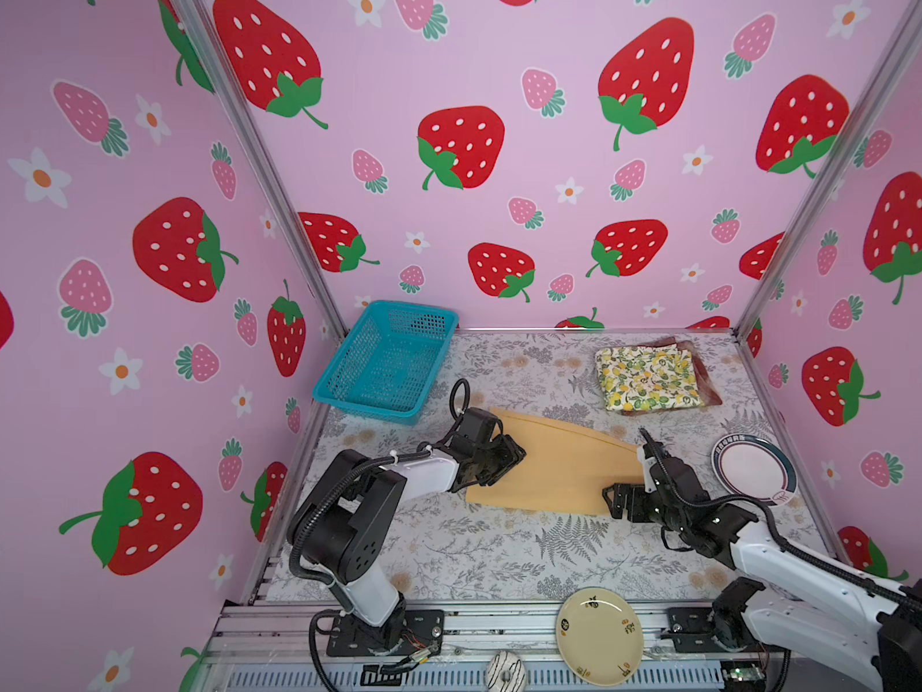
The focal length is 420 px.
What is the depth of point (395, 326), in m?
1.198
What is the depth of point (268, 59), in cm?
75.7
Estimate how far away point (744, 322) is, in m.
1.236
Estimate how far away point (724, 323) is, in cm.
127.7
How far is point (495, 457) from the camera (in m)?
0.845
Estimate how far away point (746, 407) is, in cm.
107.7
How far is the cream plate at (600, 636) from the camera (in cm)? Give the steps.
Edge pixels: (555, 636), (644, 636)
Actual size ~ 15.7 cm
Size in pixels = 644 - 555 = 89 px
Depth = focal length * actual size / size in pixels = 420 * 15.7 / 89 = 74.1 cm
